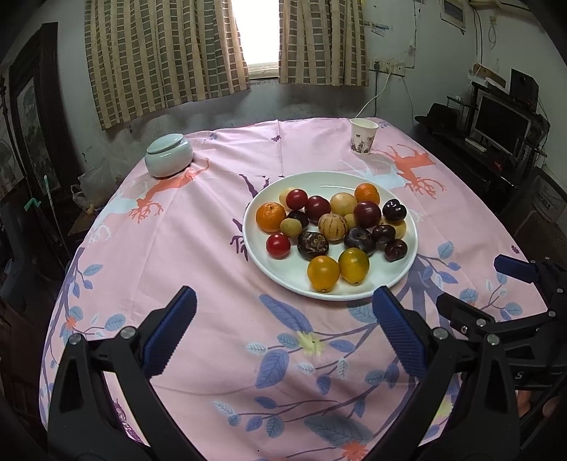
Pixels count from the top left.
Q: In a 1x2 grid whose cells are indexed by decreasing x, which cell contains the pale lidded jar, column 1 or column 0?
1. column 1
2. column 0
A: 1. column 1
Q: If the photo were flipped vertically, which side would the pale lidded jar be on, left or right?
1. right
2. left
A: 2. left
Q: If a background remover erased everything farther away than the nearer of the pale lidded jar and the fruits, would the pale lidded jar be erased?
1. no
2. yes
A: 2. yes
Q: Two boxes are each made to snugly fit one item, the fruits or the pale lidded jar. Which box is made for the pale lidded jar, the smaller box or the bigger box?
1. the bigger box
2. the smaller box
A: 1. the bigger box
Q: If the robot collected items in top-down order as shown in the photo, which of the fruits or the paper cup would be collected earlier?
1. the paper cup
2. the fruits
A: 1. the paper cup
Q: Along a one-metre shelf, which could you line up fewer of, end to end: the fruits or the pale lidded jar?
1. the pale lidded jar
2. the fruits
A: 1. the pale lidded jar
